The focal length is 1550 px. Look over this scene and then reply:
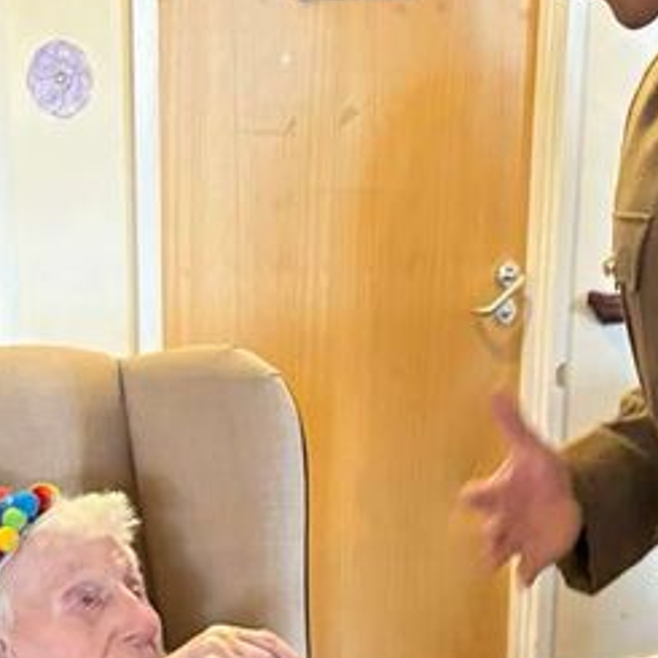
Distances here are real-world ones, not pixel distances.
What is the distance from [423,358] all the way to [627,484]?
5.01 ft

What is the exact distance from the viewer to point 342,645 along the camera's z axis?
9.77ft

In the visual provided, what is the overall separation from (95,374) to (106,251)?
885mm

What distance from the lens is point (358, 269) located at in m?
2.83

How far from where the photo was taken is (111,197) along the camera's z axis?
99.7 inches

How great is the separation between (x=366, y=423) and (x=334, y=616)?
0.38 metres

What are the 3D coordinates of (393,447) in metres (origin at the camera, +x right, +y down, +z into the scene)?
(0.12, 0.22, 2.94)

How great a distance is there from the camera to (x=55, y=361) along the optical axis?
5.47 ft

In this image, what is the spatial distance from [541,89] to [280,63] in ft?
1.77

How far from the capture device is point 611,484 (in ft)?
4.63

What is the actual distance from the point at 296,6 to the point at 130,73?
34 centimetres

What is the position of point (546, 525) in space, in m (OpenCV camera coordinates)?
(0.20, 0.18, 1.39)

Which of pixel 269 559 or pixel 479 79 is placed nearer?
pixel 269 559

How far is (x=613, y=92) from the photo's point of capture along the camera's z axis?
2981 mm

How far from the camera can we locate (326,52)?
8.91ft

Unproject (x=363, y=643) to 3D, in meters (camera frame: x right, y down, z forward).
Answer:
(0.07, 0.61, 3.00)

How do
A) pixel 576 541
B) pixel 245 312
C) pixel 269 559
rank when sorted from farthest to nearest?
1. pixel 245 312
2. pixel 269 559
3. pixel 576 541

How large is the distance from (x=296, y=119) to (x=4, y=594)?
1.40 meters

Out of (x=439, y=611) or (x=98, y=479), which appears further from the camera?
(x=439, y=611)

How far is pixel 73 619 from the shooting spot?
148 centimetres

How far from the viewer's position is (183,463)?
167cm

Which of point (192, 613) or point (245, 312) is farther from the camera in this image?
point (245, 312)

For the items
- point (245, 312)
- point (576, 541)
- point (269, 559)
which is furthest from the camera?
point (245, 312)
